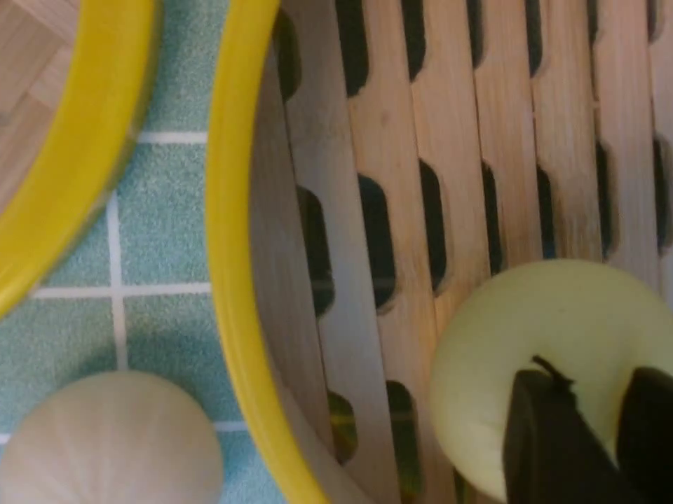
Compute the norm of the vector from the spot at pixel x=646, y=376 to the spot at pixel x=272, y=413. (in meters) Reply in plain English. Estimated: 0.064 m.
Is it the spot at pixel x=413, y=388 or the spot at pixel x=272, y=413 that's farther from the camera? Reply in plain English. My answer is the spot at pixel x=413, y=388.
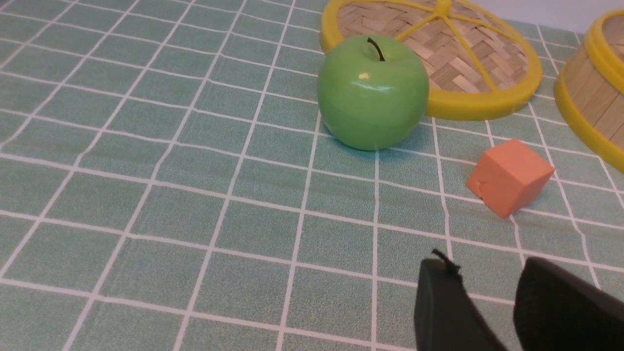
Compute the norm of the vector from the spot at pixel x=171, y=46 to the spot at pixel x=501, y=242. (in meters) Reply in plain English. Estimated: 0.313 m.
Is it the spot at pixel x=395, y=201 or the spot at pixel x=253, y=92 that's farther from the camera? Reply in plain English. My answer is the spot at pixel x=253, y=92.
